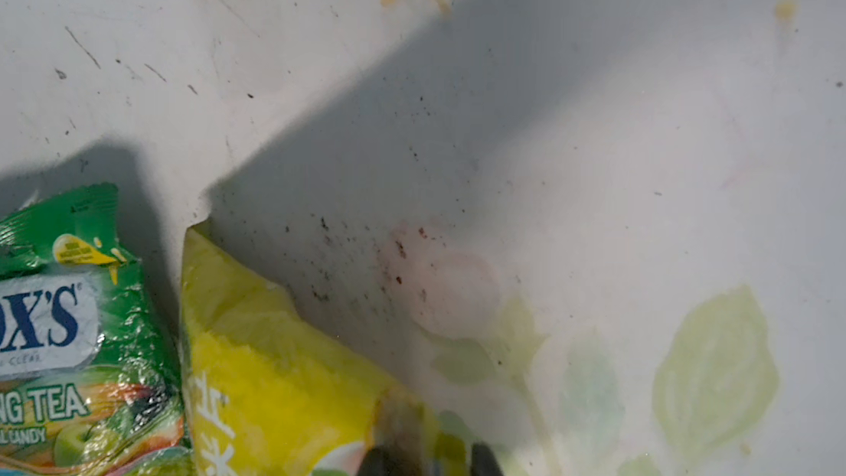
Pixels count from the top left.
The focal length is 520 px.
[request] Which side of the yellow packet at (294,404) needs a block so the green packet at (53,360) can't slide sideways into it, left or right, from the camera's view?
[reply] Left.
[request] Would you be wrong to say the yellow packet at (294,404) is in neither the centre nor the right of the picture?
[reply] No.
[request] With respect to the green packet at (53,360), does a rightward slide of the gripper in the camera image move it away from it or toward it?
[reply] Away from it.
